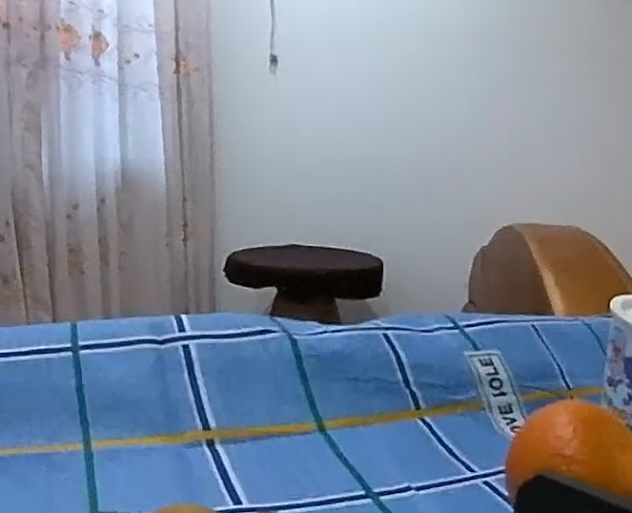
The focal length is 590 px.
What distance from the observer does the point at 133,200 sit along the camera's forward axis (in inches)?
79.82

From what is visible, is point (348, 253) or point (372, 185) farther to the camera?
point (372, 185)

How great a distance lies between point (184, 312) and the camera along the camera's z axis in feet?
7.721

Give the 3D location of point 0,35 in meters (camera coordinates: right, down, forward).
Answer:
(-0.725, -0.587, 1.219)

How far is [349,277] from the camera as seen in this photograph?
6.978 ft

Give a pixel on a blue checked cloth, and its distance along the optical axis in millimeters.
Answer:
[14, 400], 338 millimeters

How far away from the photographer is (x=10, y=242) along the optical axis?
1268mm

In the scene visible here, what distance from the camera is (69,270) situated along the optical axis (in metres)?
1.640

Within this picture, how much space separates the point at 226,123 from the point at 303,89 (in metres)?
0.383

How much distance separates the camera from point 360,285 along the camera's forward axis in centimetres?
214.9

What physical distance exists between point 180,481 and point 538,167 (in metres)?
2.453

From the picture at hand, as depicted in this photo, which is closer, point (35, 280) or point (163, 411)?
point (163, 411)

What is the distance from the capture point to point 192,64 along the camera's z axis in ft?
7.775

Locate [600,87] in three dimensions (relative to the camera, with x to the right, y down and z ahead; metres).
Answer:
(1.301, -0.811, 2.350)

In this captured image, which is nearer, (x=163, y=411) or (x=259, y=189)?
(x=163, y=411)

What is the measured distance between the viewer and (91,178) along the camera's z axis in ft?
5.572

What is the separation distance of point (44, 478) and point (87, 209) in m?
1.517

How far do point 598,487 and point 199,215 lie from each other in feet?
8.021
